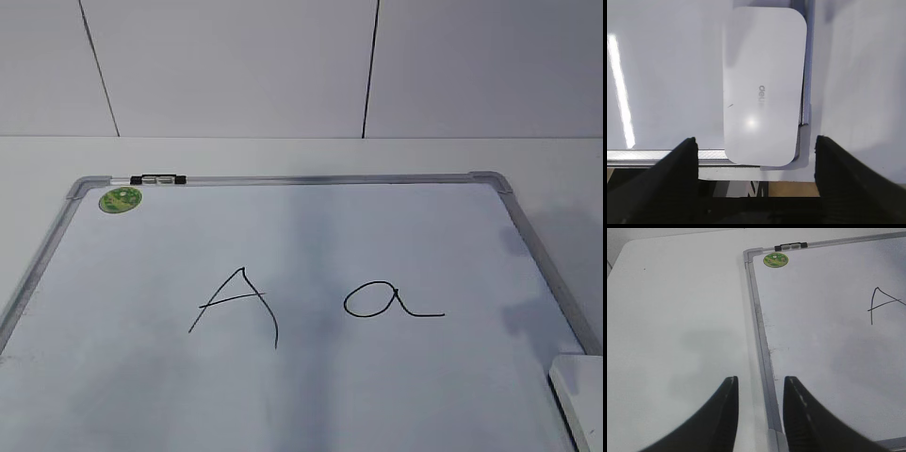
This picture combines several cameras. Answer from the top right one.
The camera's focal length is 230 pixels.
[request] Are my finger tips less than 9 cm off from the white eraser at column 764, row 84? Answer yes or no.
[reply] yes
